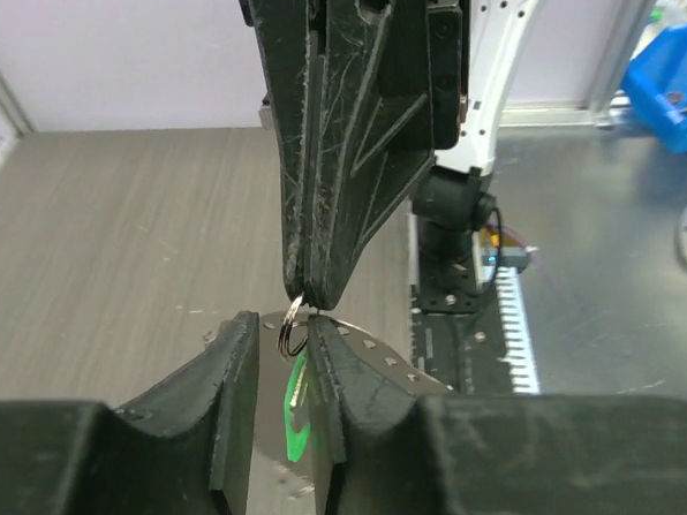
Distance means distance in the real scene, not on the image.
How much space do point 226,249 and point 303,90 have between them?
1.871ft

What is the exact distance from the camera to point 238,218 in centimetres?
72.1

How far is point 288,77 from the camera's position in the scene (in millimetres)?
136

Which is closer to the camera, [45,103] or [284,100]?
[284,100]

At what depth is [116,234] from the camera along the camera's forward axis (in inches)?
28.00

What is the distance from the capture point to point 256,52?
782 millimetres

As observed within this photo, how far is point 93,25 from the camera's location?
752 mm

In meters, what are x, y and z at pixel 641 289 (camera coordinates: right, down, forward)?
(0.344, 0.038, 0.618)

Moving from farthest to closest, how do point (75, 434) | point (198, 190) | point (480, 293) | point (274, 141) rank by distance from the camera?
point (274, 141) > point (198, 190) > point (480, 293) > point (75, 434)

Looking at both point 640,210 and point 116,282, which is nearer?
point 116,282

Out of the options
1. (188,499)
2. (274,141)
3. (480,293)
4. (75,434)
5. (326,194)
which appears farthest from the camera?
(274,141)

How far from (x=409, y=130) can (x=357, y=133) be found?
4.0 cm

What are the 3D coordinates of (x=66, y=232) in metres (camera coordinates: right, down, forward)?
(-0.424, -0.039, 0.718)

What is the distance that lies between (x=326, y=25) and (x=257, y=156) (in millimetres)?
698

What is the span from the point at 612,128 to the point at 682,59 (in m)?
0.134

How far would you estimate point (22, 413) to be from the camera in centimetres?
3.2

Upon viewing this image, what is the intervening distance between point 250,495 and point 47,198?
0.589m

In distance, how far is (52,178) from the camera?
801 mm

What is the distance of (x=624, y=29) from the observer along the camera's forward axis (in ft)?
2.413

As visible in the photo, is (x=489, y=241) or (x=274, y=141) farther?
(x=274, y=141)

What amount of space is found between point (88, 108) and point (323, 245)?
0.915 meters

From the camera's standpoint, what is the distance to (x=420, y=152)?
0.180 meters

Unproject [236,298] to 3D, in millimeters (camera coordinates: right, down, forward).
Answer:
(-138, 53, 630)
